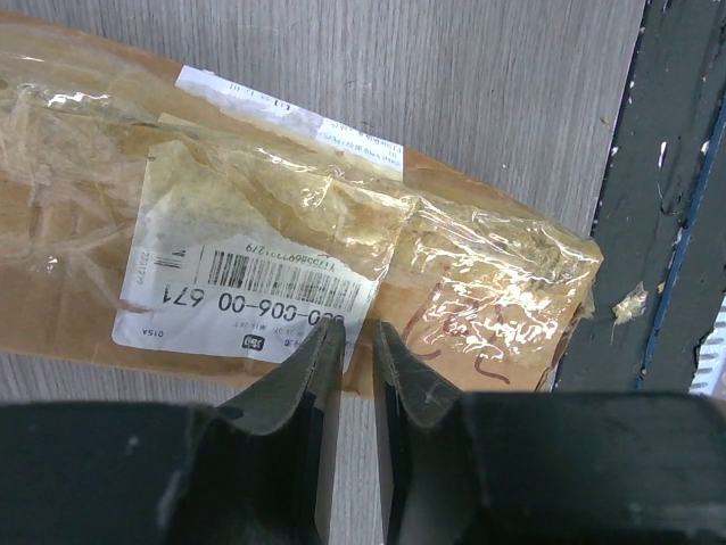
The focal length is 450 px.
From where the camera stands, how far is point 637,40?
0.206 metres

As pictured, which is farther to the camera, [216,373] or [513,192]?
[513,192]

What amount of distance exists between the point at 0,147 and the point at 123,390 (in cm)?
13.2

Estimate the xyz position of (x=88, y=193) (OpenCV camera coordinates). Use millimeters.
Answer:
(-70, -20, 112)

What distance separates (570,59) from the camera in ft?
0.660

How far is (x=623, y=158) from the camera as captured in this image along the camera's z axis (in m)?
0.225

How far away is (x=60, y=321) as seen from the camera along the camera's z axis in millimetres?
122

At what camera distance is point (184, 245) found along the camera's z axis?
0.404 feet

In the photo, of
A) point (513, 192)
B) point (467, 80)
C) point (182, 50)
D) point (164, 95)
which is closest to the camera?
point (164, 95)

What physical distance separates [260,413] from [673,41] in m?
0.252

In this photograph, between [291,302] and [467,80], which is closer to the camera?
[291,302]

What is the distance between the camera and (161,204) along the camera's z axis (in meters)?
0.117

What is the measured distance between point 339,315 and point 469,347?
0.048 m

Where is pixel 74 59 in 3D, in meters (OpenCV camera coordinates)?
(-0.072, -0.053, 0.111)

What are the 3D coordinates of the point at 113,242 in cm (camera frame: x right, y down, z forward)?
(-6.6, -0.8, 11.8)

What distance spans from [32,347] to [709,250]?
1.064 ft

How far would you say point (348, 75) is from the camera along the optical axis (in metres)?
0.182

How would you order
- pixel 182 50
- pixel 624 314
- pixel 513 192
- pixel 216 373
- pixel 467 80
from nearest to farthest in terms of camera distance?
pixel 216 373 → pixel 182 50 → pixel 467 80 → pixel 513 192 → pixel 624 314

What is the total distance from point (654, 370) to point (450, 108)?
0.705ft

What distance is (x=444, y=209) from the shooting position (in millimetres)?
138

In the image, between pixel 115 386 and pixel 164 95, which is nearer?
pixel 164 95

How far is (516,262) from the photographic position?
5.79 inches

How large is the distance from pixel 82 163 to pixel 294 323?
7.2cm
